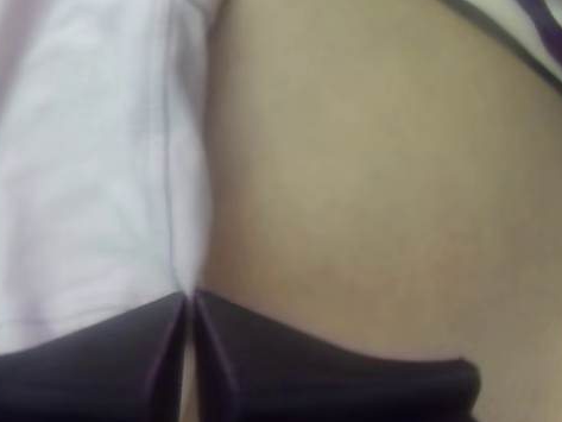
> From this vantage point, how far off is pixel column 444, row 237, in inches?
6.0 inches
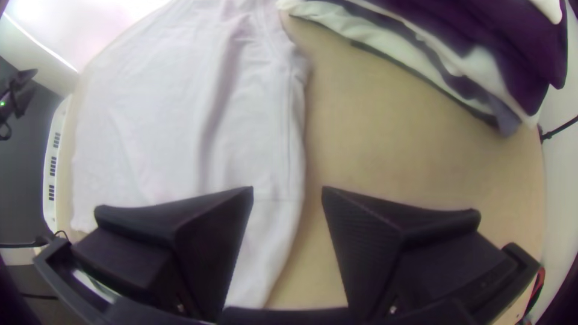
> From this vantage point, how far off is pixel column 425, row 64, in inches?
6.8 inches
